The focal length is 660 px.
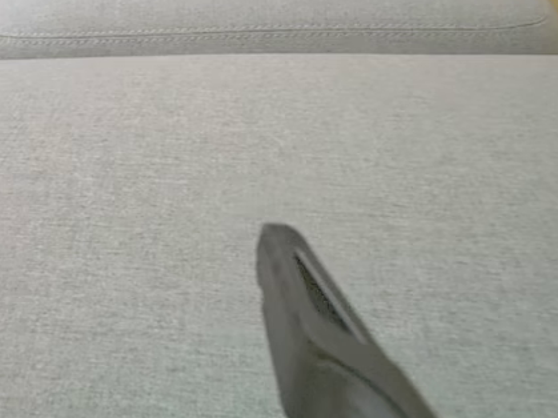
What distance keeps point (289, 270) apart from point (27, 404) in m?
0.121

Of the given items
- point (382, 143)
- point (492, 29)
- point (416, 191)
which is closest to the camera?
point (416, 191)

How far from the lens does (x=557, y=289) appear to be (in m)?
0.246

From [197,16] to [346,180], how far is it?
35.0 cm

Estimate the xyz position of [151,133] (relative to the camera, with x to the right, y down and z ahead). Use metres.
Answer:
(-0.060, -0.036, 0.310)

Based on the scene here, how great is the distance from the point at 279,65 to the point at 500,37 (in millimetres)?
276

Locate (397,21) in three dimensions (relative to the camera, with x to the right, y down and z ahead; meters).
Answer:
(0.097, -0.159, 0.593)

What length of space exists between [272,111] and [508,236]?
127mm

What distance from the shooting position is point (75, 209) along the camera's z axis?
0.255 m

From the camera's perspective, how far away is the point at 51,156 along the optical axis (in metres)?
0.287

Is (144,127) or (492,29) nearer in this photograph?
(144,127)

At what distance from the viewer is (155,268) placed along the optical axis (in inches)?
9.13

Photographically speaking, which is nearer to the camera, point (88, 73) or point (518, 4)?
point (88, 73)

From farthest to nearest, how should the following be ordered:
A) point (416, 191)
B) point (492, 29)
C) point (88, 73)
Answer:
point (492, 29) → point (88, 73) → point (416, 191)

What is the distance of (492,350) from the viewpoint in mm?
221

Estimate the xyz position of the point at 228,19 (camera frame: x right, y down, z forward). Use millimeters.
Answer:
(-44, -167, 583)

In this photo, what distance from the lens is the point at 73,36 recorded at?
56.8 centimetres

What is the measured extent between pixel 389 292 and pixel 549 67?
0.254 metres

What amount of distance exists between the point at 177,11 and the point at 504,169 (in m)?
0.369

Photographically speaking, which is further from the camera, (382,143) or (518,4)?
(518,4)

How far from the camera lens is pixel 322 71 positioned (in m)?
0.402

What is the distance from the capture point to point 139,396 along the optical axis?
0.624 ft

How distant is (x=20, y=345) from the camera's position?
0.649 ft
